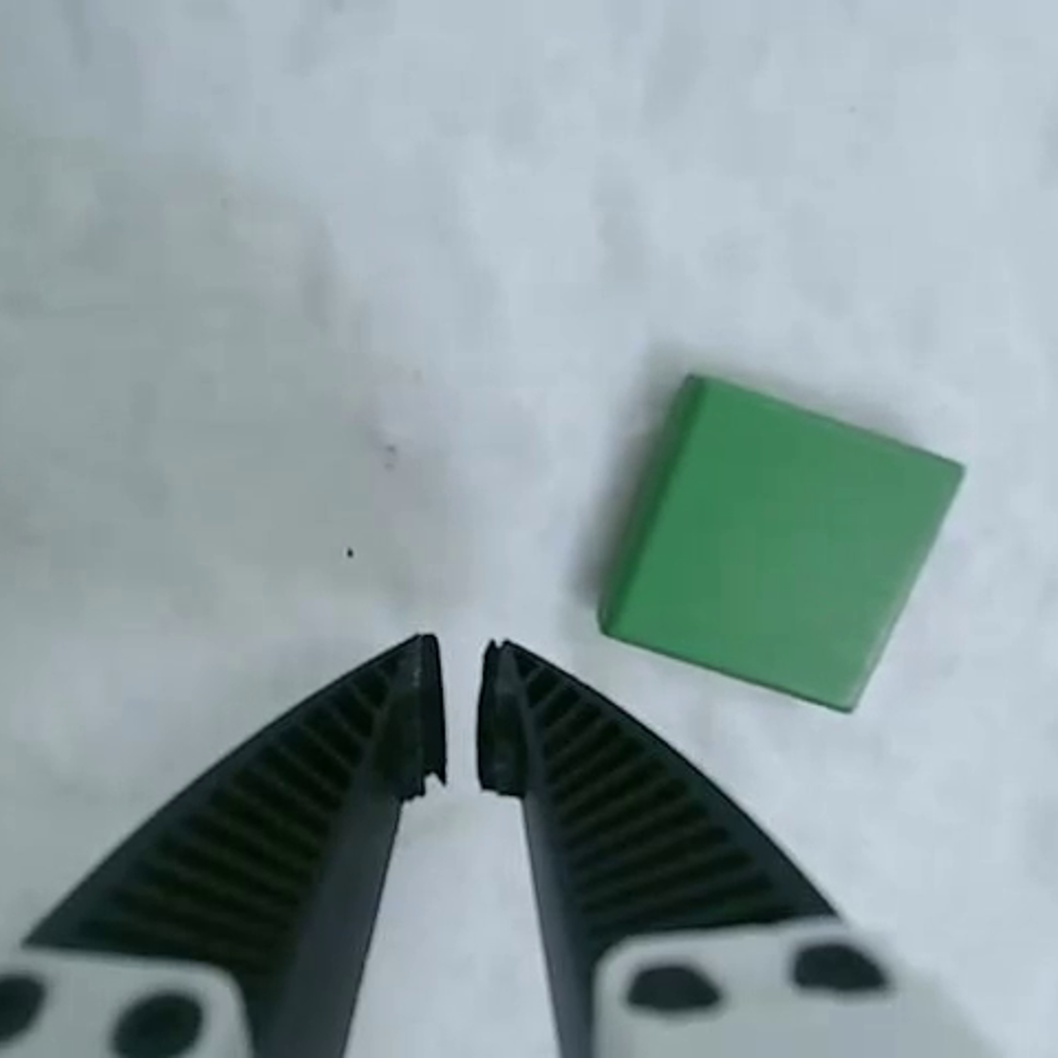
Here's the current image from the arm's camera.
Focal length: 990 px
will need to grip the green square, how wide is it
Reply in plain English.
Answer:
Measured across, the green square comes to 1.5 inches.
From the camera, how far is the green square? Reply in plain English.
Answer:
The z-distance from the camera to the green square is 5.0 inches.
